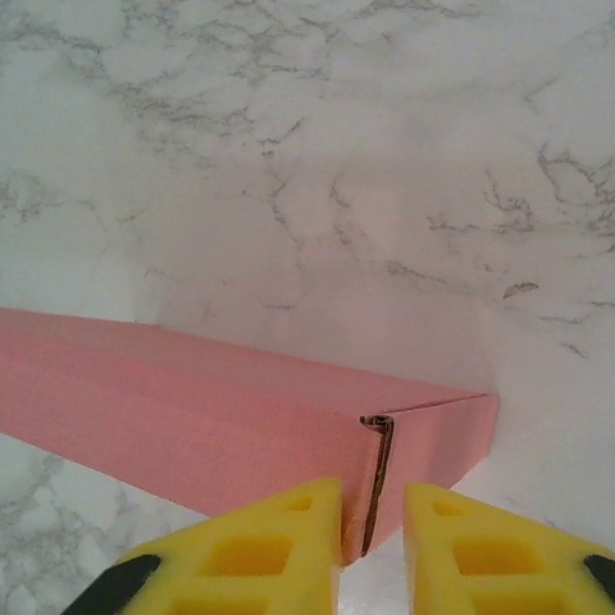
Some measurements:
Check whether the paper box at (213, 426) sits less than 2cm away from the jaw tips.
No.
